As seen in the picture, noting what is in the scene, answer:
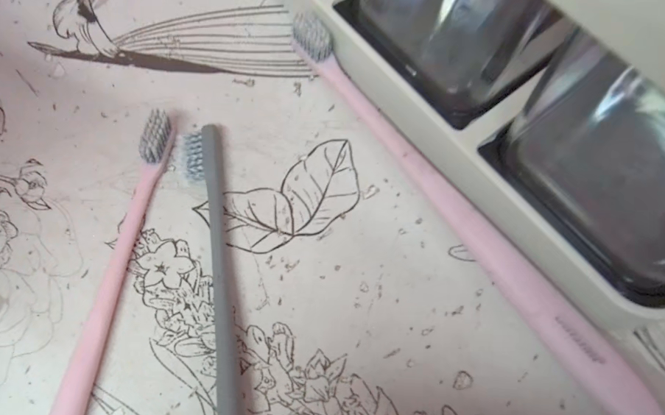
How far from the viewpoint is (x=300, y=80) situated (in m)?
0.220

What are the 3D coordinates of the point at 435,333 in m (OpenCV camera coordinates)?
(0.034, 0.042, 0.182)

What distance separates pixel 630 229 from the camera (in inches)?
6.73

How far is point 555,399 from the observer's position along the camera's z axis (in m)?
0.177

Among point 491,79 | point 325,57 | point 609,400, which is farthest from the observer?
point 325,57

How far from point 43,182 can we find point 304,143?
11.2cm

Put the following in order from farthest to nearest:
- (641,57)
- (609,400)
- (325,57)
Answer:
(325,57), (609,400), (641,57)

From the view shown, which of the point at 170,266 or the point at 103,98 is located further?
the point at 103,98

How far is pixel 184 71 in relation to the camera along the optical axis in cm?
21.8

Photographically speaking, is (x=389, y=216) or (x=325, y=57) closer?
(x=389, y=216)

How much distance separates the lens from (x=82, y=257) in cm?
18.3

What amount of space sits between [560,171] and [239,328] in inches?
4.55

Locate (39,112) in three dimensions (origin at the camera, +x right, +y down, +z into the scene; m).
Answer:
(-0.132, -0.041, 0.206)

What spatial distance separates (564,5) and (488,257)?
0.087 meters

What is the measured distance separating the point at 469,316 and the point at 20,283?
171 millimetres

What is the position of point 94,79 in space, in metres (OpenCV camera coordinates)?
(-0.108, -0.055, 0.214)

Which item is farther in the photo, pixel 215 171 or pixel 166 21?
pixel 166 21

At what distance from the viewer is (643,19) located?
0.116m

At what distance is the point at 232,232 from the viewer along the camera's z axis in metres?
0.191

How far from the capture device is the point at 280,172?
20.2 cm

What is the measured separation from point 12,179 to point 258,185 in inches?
4.22

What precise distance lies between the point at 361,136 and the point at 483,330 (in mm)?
82

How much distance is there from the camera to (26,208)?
18.8cm
